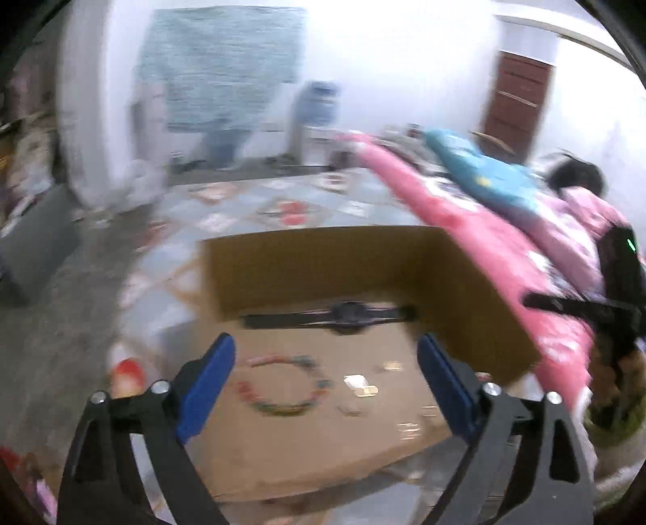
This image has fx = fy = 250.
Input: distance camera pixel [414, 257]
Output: It's 33 centimeters away.
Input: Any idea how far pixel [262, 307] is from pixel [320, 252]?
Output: Best guess: 10 centimeters.
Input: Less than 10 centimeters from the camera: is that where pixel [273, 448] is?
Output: Nope
